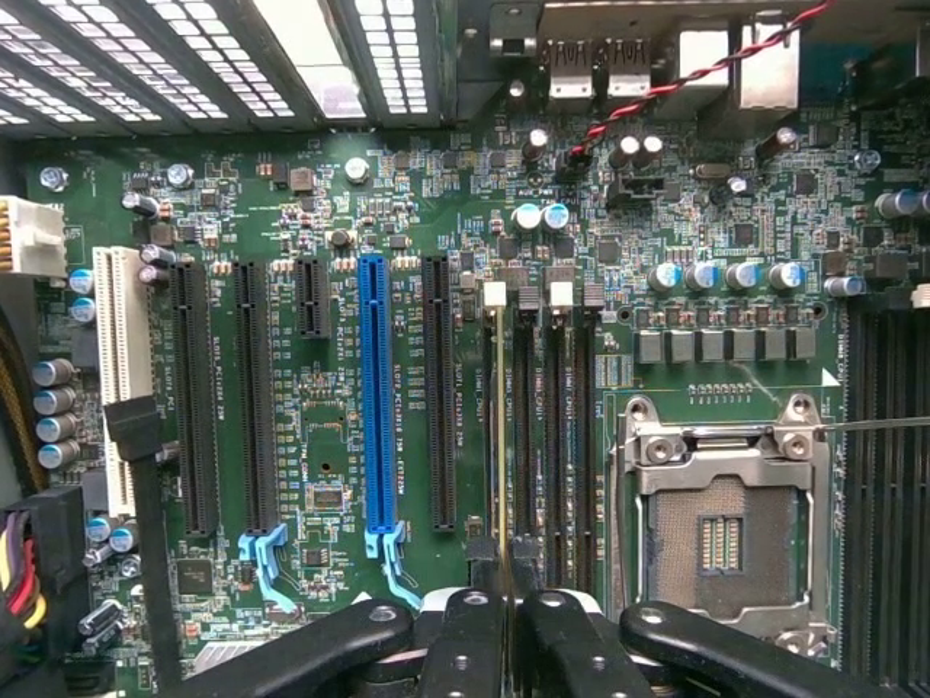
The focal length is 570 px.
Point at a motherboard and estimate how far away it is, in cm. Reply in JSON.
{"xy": [414, 345], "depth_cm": 19.2}
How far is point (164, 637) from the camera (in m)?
0.193
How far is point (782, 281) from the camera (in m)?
0.185
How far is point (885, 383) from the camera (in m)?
0.192
